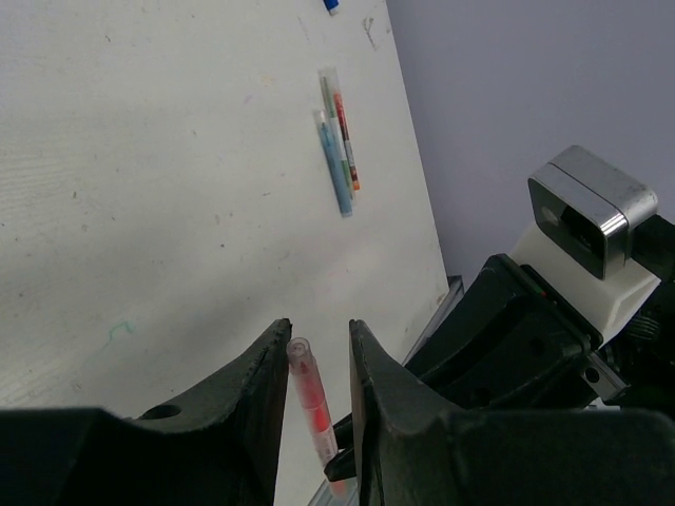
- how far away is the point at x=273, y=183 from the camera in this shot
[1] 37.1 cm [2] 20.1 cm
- [1]
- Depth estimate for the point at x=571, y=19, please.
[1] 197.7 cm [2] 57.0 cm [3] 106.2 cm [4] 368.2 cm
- [2]
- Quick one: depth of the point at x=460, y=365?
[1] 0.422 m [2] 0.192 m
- [2]
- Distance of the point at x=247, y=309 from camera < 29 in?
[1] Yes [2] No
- [1]
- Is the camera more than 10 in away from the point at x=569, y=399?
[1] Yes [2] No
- [2]
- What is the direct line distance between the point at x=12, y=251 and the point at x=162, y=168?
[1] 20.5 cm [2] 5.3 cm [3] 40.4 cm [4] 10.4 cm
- [4]
